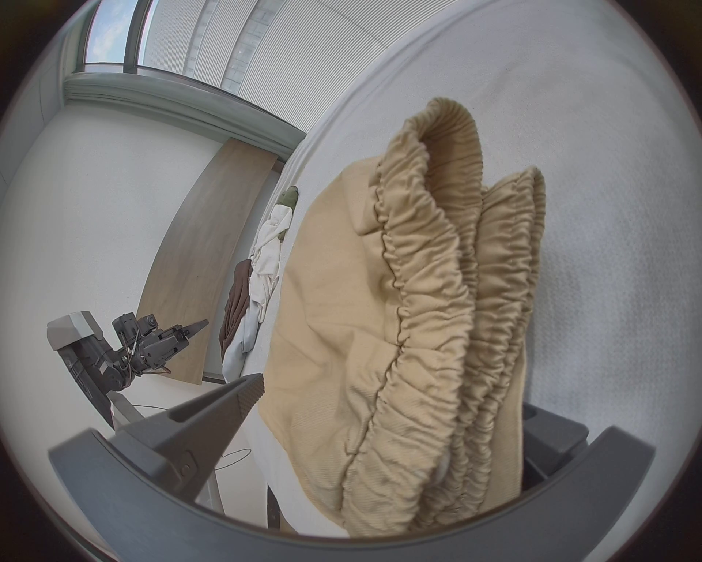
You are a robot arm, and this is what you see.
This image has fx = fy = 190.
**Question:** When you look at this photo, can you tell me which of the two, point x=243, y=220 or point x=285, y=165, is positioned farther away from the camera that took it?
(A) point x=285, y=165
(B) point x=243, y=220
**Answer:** A

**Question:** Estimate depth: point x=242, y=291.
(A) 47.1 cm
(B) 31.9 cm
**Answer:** A

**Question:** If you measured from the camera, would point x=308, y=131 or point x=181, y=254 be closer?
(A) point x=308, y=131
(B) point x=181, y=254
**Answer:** B

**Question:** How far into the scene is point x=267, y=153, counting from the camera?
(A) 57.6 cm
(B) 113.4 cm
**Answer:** B

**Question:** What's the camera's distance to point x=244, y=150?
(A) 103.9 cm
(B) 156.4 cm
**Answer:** A

